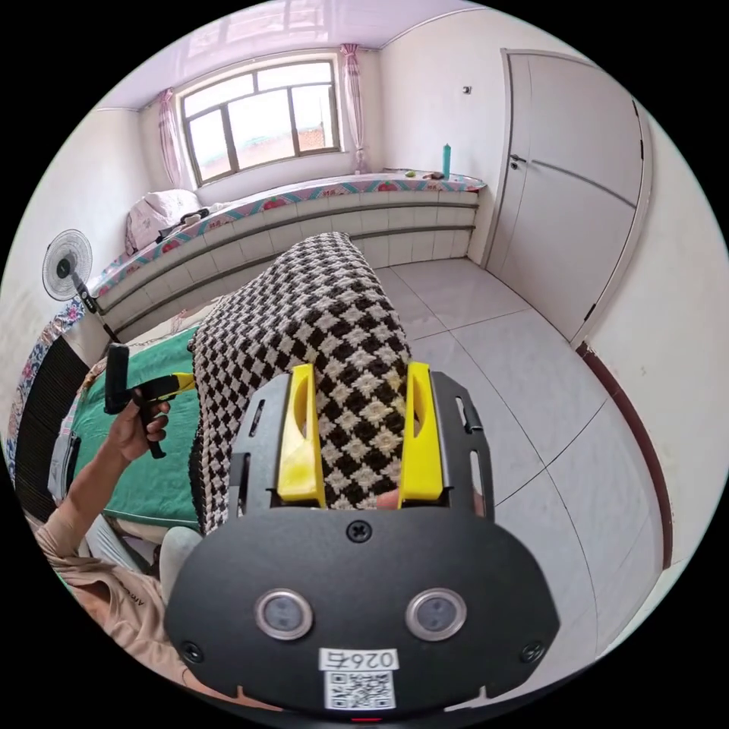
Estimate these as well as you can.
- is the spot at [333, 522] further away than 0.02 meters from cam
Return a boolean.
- true
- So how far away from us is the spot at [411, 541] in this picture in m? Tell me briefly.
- Roughly 0.042 meters from the viewpoint.
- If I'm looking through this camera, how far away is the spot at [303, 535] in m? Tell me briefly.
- Around 0.042 meters.
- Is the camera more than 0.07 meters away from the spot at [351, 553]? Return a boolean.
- false
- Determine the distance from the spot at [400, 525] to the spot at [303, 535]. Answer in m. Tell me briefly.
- About 0.024 meters, straight-line.
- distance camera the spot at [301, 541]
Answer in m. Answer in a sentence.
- It's roughly 0.041 meters from the lens.
